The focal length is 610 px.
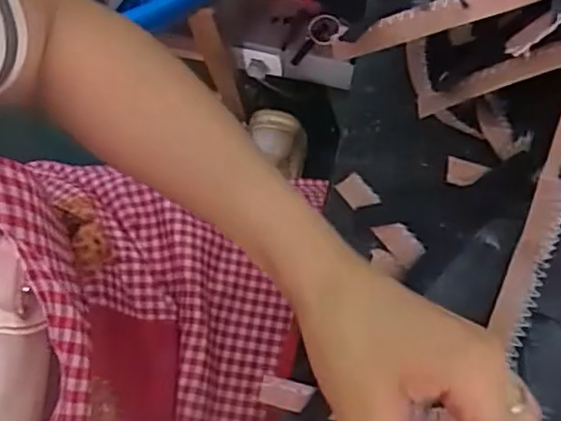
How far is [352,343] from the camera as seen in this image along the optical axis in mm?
246

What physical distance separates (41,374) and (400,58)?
0.882 ft

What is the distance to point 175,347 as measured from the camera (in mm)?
450

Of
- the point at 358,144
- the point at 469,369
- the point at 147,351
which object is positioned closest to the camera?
the point at 469,369

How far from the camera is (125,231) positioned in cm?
47.0

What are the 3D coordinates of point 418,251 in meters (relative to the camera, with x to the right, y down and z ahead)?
(0.082, 0.023, 0.360)

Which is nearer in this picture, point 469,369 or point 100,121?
point 469,369

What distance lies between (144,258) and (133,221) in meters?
0.030

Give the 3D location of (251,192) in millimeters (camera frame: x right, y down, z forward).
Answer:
(-12, -9, 272)

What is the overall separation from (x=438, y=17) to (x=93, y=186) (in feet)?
0.973

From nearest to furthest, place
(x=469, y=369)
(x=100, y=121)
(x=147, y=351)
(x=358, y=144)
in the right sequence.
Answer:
(x=469, y=369)
(x=100, y=121)
(x=358, y=144)
(x=147, y=351)

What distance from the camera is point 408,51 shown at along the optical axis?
37.7 cm

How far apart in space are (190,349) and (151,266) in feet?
0.226

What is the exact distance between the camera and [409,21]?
321mm

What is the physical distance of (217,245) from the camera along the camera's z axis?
48.4cm

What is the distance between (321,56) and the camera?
95.7 centimetres

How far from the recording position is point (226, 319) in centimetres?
47.8

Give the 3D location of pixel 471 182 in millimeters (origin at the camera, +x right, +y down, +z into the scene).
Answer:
(114, -17, 357)

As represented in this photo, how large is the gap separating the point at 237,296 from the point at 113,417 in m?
0.127

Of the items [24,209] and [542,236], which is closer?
[24,209]

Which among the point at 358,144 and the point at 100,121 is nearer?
the point at 100,121

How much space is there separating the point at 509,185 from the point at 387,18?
0.117 meters

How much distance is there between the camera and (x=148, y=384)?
0.427m
